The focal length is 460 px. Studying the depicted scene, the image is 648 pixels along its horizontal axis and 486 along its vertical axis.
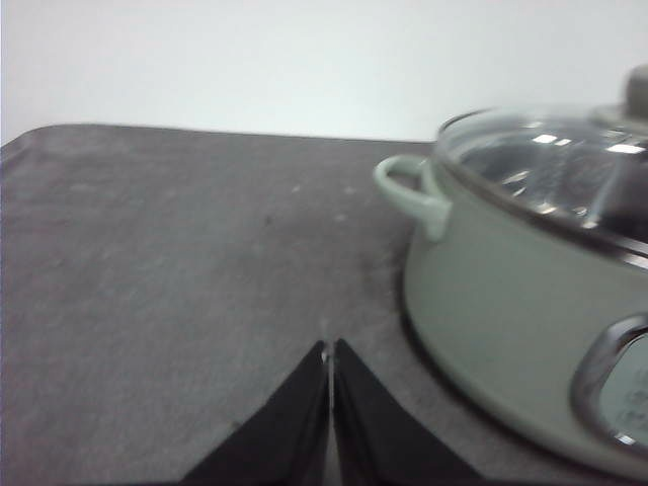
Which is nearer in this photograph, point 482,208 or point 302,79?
point 482,208

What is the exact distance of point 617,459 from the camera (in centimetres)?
22.1

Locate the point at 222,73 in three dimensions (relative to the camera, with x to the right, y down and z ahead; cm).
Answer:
(-16.8, -24.8, 67.8)

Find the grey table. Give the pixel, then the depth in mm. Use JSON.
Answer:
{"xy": [152, 285], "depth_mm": 375}

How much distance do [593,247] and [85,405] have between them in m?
0.283

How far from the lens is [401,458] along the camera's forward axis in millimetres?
73

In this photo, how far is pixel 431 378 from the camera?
12.12 inches

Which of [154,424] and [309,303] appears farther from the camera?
[309,303]

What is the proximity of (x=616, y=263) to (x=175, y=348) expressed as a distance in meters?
0.266

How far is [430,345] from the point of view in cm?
28.9

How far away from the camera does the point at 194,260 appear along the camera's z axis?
0.409 metres

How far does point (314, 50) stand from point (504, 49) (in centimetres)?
28.4

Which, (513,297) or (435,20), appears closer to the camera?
(513,297)

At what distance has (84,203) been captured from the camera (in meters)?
0.487

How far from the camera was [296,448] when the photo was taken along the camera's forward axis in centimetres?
7.6

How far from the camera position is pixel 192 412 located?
0.273 metres

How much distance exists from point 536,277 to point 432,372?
12.5cm

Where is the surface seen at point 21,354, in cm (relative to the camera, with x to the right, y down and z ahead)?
(-20.6, 7.4, 30.1)
